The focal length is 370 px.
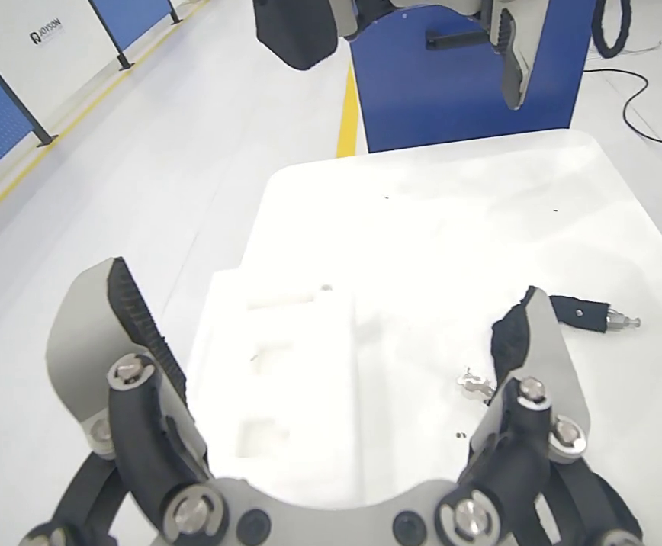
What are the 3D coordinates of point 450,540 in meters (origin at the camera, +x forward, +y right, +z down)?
(0.055, 0.018, 0.041)

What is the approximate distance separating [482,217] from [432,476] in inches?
14.48

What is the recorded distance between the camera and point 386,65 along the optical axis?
25.90 inches

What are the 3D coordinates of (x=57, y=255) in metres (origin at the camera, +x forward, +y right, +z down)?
(1.842, -1.405, -0.088)

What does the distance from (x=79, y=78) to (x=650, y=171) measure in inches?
169.69

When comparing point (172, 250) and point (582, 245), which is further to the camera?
point (172, 250)

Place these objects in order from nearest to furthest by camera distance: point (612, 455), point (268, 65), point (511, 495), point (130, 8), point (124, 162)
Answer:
point (511, 495), point (612, 455), point (124, 162), point (268, 65), point (130, 8)

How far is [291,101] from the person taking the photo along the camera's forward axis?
235.9 centimetres

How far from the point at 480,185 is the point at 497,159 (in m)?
0.08

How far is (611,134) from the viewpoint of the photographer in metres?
1.50

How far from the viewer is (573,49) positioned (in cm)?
58.7

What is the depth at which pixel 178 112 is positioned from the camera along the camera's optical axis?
2695 mm

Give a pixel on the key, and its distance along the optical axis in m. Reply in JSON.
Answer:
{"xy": [474, 385], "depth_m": 0.387}

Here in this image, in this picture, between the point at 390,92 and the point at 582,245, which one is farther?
the point at 390,92

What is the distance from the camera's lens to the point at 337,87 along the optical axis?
2337mm

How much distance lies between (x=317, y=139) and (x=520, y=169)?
1546mm

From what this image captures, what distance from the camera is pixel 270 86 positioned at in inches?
102.24

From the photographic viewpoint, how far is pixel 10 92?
8.572ft
